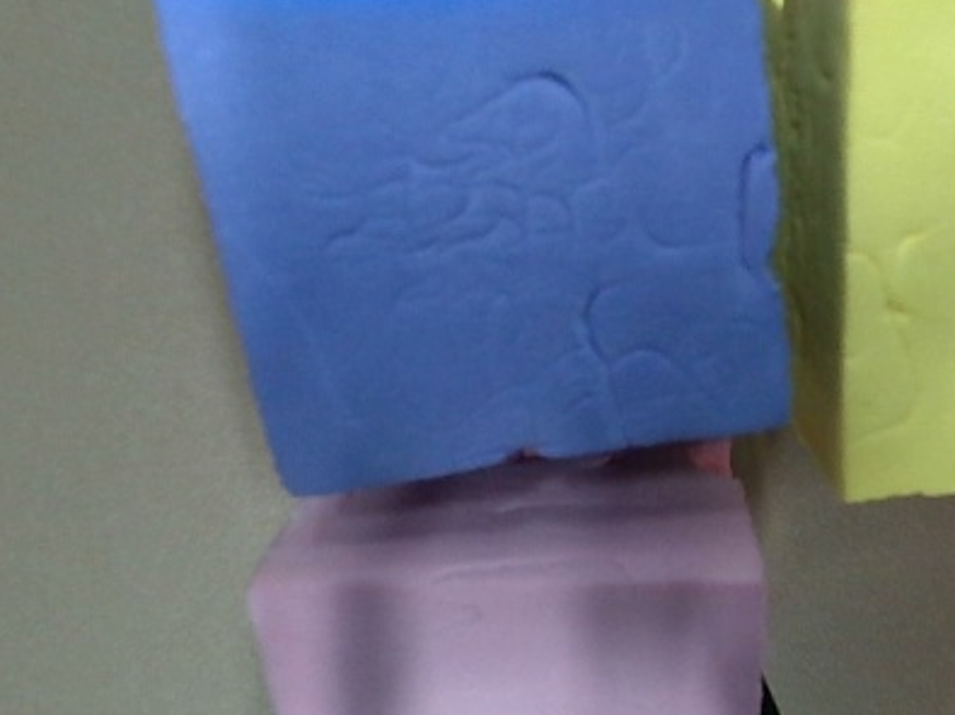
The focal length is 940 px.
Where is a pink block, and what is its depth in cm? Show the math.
Location: (513, 653)
Opposite edges: (275, 711), (760, 674)
Size in pixels = sqrt((760 - 275)^2 + (711 - 674)^2) = 486 px
True size: about 5.9 cm
Depth = focal length * true size / size in pixels = 940 * 5.9 / 486 = 11.4 cm
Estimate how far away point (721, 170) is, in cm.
9.8
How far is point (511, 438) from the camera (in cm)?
10.6
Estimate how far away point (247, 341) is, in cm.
10.0
